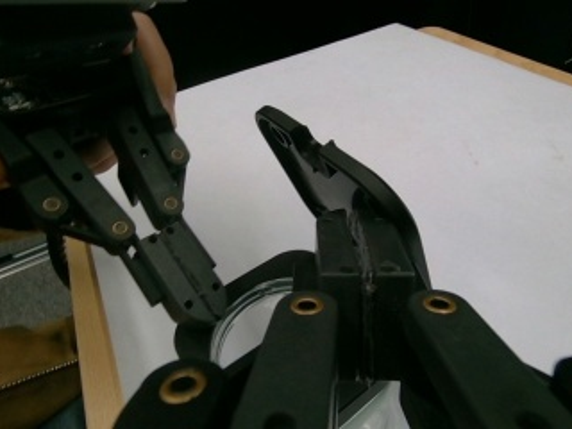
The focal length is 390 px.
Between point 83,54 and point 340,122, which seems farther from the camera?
point 340,122

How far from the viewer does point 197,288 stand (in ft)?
0.496

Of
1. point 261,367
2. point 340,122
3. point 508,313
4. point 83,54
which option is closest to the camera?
point 261,367

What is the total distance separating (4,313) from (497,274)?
118.2 centimetres

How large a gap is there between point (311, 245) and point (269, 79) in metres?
0.283

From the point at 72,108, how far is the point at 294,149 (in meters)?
0.088

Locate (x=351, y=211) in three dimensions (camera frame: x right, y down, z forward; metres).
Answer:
(0.021, -0.001, 0.121)

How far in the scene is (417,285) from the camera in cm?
7.6

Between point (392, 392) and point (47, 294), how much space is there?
1100mm

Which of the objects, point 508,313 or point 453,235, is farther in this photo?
point 453,235

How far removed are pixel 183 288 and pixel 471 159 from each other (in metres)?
0.286

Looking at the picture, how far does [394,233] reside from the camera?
0.298 ft

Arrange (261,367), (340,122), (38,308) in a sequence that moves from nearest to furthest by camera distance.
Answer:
(261,367) → (340,122) → (38,308)

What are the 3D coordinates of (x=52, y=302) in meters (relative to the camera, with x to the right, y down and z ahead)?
(-0.596, 0.227, 1.044)

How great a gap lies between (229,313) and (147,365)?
0.361 ft

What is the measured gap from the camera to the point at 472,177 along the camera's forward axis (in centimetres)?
31.8

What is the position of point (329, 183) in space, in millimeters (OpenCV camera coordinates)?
(15, -11, 130)

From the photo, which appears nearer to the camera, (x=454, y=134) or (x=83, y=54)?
(x=83, y=54)

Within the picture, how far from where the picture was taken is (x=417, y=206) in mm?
303

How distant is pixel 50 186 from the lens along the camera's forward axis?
0.144m

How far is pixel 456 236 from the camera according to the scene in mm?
276

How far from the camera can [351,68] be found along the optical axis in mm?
490

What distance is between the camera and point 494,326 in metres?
0.223
